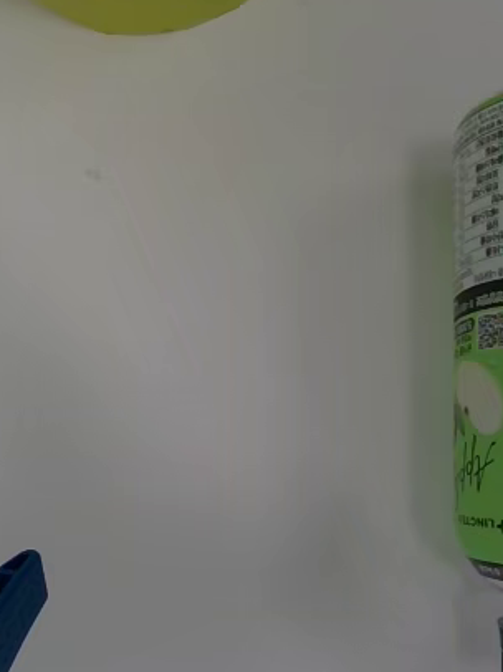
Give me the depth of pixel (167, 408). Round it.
27 cm

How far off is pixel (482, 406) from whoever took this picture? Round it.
21 cm

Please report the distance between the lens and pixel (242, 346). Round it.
28 cm

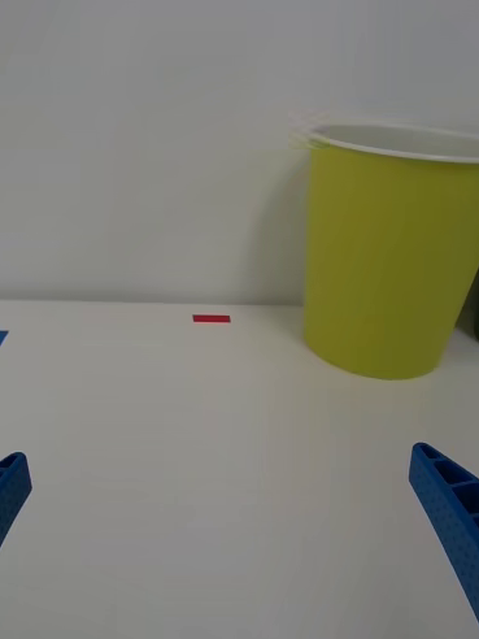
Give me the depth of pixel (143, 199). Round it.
61 cm

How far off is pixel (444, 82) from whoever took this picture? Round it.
57 cm

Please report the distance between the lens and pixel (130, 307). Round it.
66 cm

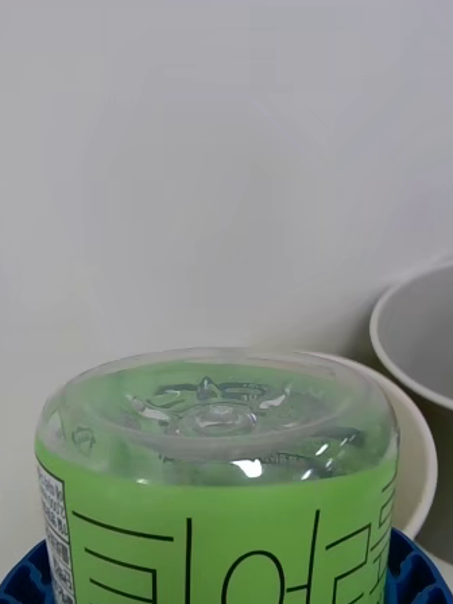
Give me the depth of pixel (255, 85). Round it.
35 cm

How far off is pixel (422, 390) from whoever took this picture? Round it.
37 cm

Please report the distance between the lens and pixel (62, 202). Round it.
33 cm

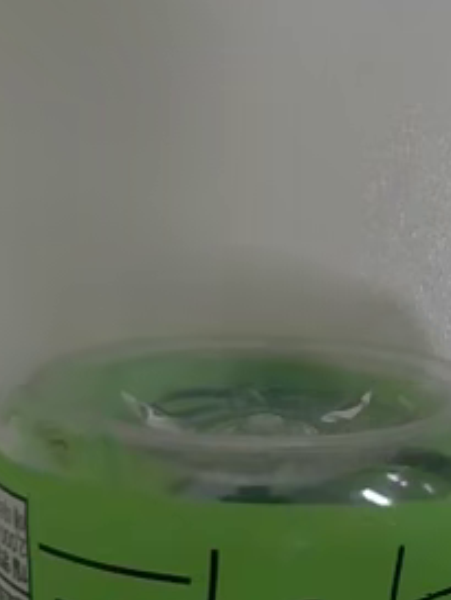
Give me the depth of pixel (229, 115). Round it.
13 cm

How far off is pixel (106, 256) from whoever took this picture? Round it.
14 cm

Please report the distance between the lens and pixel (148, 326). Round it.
14 cm

